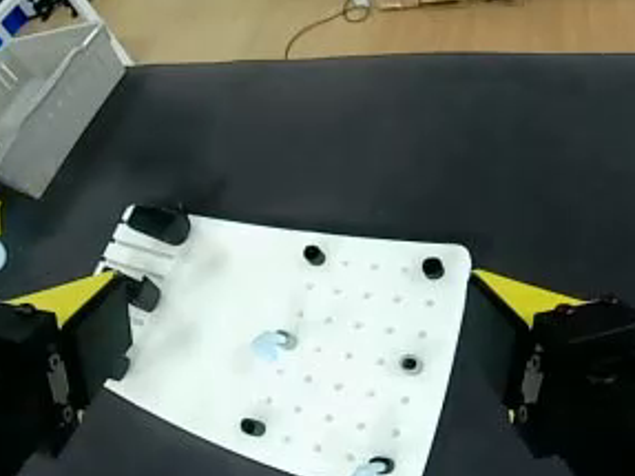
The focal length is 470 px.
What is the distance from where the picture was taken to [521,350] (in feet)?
0.262

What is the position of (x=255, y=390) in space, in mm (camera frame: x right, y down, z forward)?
(-38, 98, 285)

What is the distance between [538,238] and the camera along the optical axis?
268 millimetres

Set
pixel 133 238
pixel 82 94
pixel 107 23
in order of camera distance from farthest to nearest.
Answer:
pixel 107 23, pixel 82 94, pixel 133 238

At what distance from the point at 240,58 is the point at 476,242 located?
5.668 ft

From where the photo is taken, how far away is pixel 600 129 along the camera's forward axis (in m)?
0.278

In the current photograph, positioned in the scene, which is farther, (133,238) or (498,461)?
(133,238)

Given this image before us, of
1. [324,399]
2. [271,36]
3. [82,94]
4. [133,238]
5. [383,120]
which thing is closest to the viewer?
[324,399]

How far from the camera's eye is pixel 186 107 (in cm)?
46.8

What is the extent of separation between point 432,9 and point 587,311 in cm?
169.9

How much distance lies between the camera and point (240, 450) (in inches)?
10.55

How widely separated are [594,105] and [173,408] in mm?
362

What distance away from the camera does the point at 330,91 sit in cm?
40.1

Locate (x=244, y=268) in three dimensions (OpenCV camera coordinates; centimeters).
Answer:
(-5.2, 2.3, 33.4)

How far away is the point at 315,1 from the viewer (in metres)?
1.802

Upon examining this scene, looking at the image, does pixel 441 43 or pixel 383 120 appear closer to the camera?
pixel 383 120

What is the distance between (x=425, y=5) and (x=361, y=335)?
1.592m

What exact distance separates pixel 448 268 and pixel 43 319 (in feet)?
0.789

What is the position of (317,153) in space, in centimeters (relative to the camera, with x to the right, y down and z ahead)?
(0.0, -6.7, 36.9)

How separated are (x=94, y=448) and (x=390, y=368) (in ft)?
0.753

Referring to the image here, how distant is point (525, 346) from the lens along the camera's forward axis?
3.07 inches

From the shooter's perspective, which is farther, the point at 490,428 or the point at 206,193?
the point at 206,193

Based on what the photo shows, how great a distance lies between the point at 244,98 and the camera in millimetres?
440
